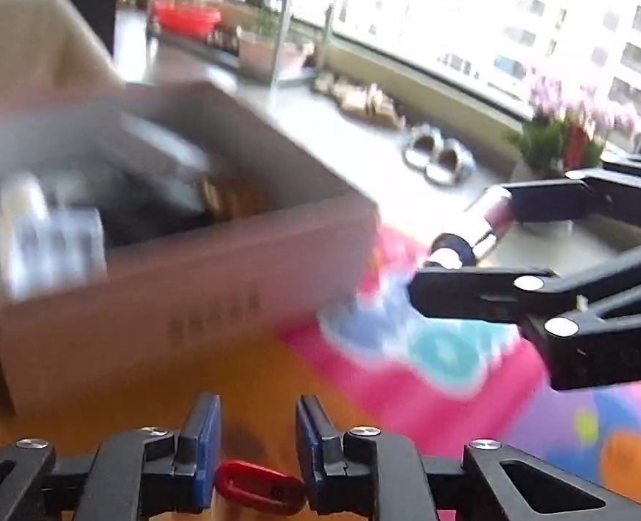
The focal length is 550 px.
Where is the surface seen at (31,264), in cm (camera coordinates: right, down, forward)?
(-13.8, 0.1, 24.0)

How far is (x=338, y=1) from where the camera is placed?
2126mm

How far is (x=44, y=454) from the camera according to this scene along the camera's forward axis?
0.267 ft

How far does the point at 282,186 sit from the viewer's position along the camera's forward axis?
0.338 meters

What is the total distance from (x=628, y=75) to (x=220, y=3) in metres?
1.933

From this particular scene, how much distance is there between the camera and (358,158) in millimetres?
1794

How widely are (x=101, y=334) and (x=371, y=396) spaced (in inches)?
5.14

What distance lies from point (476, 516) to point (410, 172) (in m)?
1.745

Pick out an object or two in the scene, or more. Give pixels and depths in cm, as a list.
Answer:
- box (179, 297): 22.4 cm

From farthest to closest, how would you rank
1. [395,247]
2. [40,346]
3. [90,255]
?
[395,247]
[90,255]
[40,346]

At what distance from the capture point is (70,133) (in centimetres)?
34.0

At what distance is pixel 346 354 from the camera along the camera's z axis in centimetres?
28.2

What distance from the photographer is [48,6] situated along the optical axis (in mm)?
376

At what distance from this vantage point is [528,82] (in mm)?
1564

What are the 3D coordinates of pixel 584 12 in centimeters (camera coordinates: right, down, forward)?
(101.7, -92.3, 175.4)

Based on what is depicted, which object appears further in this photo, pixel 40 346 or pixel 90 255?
pixel 90 255

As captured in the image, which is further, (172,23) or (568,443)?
(172,23)

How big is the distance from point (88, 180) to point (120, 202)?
0.060 meters
